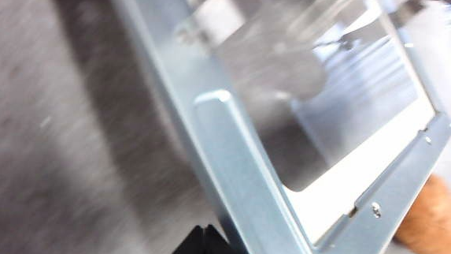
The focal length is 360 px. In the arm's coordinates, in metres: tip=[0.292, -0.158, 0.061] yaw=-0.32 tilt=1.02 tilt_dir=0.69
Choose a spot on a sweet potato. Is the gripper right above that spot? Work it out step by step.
Sweet potato: at (431, 224)
Going straight down, the gripper lands at: (208, 234)
Error right in the image ≈ 0.238 m
Error up in the image ≈ 0.041 m
Image right, in the arm's axes = (cos(yaw), sin(yaw)) = (cos(-0.32), sin(-0.32)) = (0.949, -0.315)
Image up, in the arm's axes = (-sin(yaw), cos(yaw)) = (0.315, 0.949)
Move = error right × image right + error up × image up = 0.238 × (0.949, -0.315) + 0.041 × (0.315, 0.949) = (0.239, -0.036) m
Target = tip + move = (0.292, -0.158) + (0.239, -0.036) = (0.531, -0.194) m
Distance to move = √(0.239² + (-0.036)²) = 0.242 m
Lined up (within 0.02 m)? 0.242 ≥ 0.02, so no
